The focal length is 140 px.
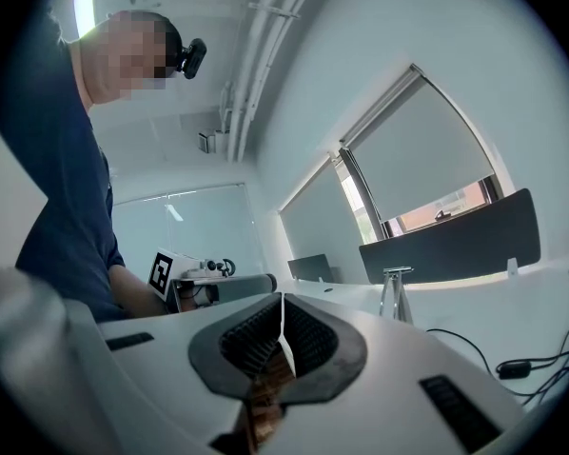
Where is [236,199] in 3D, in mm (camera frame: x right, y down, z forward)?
(-746, -435, 2152)

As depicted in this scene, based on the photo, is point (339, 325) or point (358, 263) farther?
point (358, 263)

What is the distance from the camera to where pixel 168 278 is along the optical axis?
0.150m

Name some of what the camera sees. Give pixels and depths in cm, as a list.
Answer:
- lamp (398, 289): 22.6 cm

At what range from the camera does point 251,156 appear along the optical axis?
243.1 centimetres

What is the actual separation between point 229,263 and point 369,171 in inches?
59.40

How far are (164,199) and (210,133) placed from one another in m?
1.270

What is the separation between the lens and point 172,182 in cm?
187.1

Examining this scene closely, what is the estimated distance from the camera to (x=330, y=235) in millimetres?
1292

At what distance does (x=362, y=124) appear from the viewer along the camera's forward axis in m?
0.784

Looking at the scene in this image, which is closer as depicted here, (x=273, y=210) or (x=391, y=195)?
(x=391, y=195)

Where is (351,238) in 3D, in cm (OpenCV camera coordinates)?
(52.8, 8.8, 107.1)

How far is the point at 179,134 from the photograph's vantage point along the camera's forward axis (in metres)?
2.032

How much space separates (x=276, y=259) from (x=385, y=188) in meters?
1.674

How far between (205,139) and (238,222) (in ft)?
4.863

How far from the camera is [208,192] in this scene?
2.034 meters

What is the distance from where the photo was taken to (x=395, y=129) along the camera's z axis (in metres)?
0.622

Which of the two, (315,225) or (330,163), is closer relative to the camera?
(330,163)
